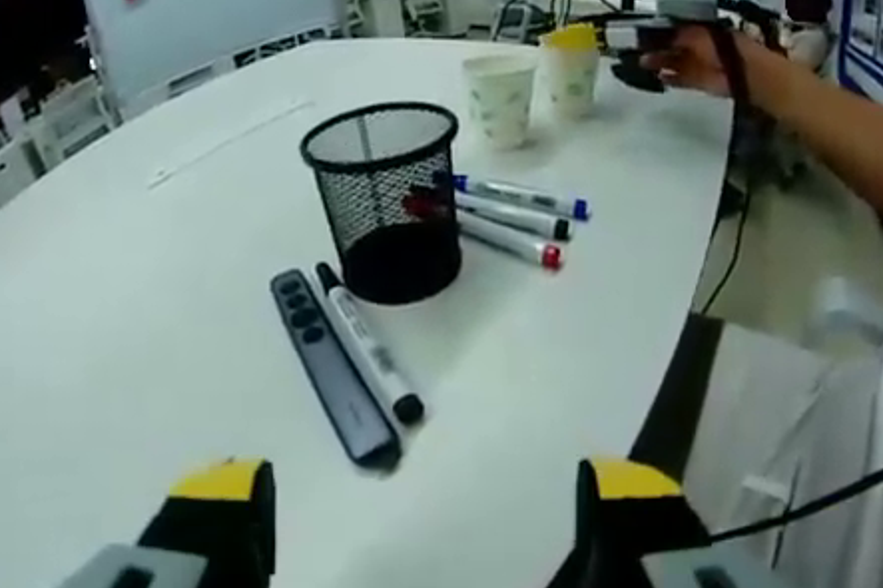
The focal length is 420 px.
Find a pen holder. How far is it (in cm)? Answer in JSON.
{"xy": [383, 256], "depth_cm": 23.6}
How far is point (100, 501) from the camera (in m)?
0.159
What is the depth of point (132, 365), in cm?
24.0
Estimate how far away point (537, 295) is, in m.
0.250
